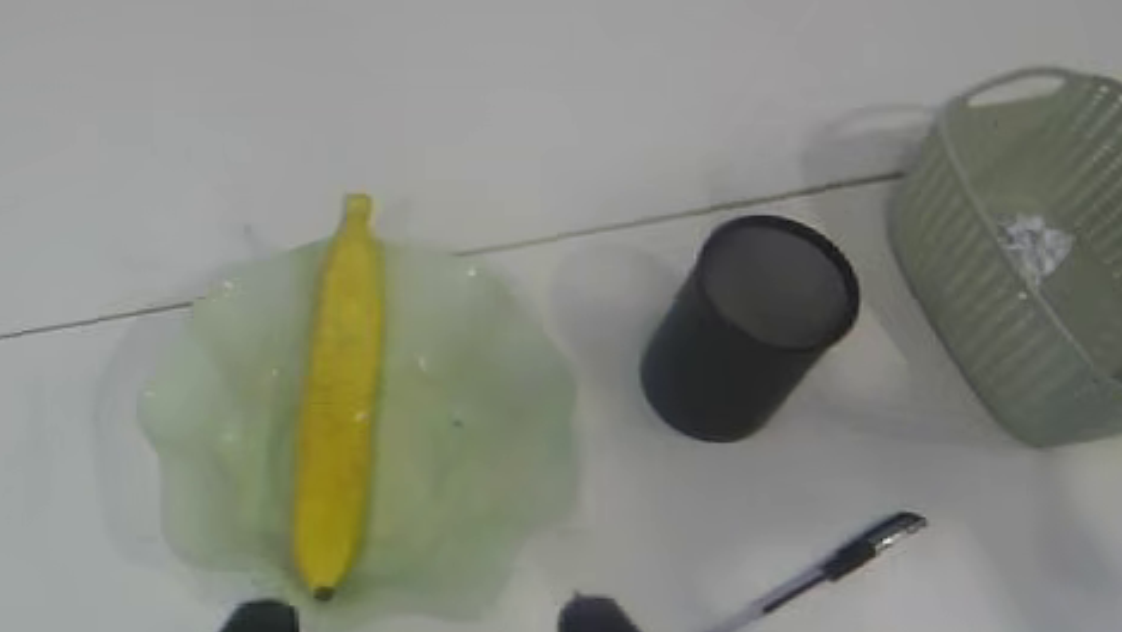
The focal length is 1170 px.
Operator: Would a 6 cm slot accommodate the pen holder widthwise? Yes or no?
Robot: no
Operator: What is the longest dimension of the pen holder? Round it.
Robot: 13 cm
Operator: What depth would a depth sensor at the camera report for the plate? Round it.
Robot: 63 cm
